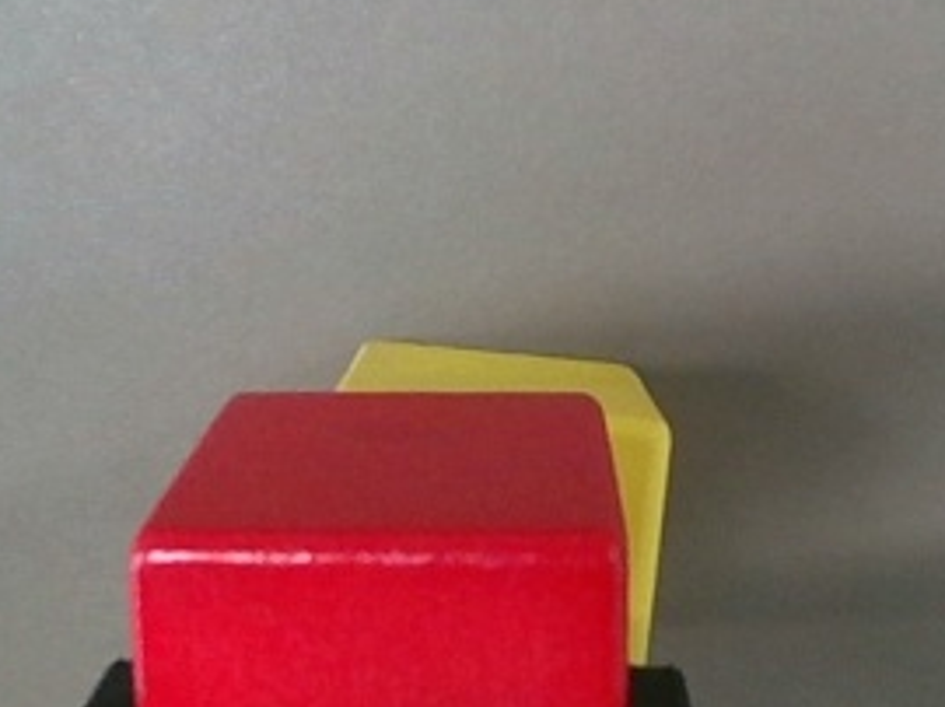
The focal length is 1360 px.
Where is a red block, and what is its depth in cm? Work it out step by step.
Pixel: (376, 579)
Edge pixels: (138, 686), (624, 686)
Apparent size = 624 - 138 = 486 px
Actual size ≈ 4.8 cm
Distance from the camera = focal length × actual size / apparent size = 1360 × 4.8 / 486 = 13.4 cm
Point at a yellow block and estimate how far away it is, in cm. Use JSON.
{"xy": [390, 365], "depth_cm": 23.1}
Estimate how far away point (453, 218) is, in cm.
24.2
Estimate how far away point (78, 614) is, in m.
0.25
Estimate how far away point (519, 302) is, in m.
0.24
